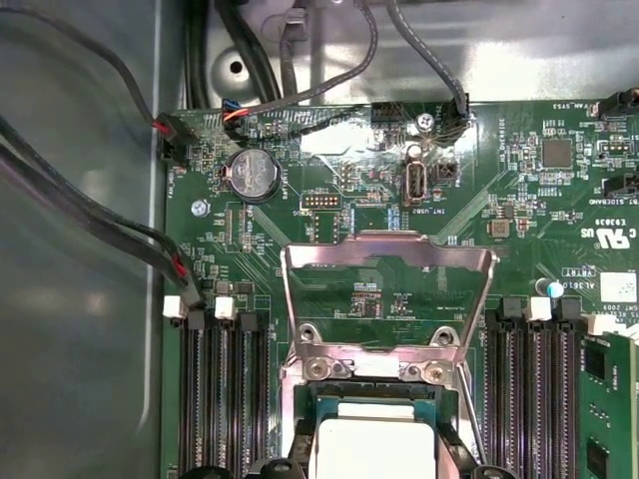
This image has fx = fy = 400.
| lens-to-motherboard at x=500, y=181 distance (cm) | 15.9 |
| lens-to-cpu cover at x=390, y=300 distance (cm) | 16.1 |
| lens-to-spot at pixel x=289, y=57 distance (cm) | 18.6 |
